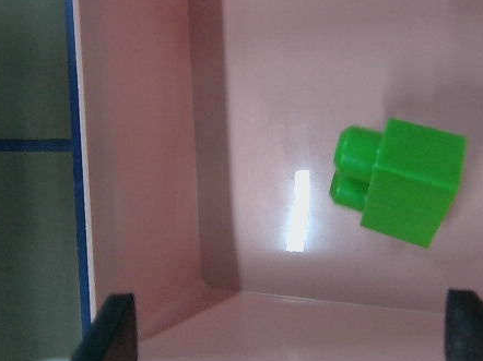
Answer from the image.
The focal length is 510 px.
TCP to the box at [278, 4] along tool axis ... 180 millimetres.
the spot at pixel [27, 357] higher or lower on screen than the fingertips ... Lower.
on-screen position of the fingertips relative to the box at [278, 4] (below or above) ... Below.
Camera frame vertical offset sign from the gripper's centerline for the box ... Up.
